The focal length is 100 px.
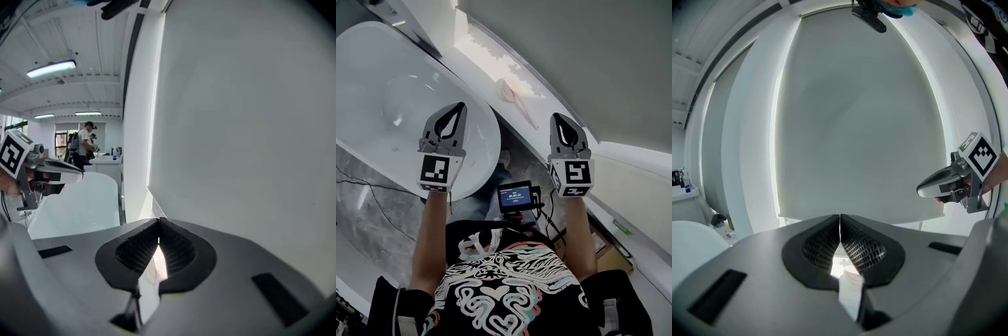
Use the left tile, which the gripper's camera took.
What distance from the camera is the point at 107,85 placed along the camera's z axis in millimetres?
2590

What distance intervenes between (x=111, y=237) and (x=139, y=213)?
78.2 centimetres

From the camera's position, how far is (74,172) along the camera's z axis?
165 mm

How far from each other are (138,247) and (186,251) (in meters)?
0.040

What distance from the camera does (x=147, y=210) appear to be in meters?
0.776

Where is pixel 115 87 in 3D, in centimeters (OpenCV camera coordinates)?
(-193.8, -308.2, 279.6)

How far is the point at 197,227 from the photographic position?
3.12 inches

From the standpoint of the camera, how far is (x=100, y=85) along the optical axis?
252.0 cm

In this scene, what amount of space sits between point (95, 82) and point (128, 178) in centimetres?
406.3

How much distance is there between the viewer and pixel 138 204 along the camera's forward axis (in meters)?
0.727

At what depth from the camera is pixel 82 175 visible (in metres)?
0.182

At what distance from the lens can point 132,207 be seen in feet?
2.312

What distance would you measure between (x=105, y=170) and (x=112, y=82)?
3101 mm

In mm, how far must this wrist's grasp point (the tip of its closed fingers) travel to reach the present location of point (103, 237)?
59

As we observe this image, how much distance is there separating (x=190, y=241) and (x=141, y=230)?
0.042 metres

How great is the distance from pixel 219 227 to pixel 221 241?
16.4cm

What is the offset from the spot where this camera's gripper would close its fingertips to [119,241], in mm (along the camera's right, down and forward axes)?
(-15, 0, -51)

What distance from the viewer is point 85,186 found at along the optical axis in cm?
88.2

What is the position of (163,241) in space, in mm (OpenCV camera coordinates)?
(-3, 82, 95)

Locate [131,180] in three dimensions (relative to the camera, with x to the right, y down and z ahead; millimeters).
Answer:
(-252, 86, 653)
